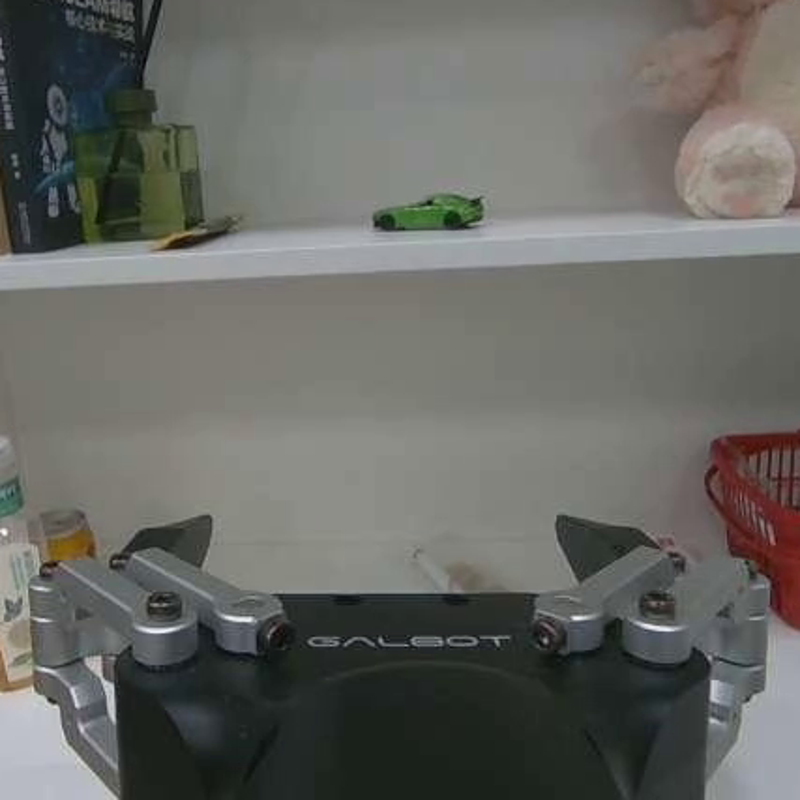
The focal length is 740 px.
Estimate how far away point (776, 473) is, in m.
0.727
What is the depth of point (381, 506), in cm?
78.1
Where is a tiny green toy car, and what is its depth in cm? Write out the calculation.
Location: (446, 210)
Opposite edges: (375, 214), (484, 211)
Size in the image = sqrt((484 - 375)^2 + (214 - 211)^2) = 109 px
Physical size ≈ 7.9 cm
Distance from the camera = focal length * physical size / size in the image = 740 * 7.9 / 109 = 53.6 cm
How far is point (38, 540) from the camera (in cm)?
58.7
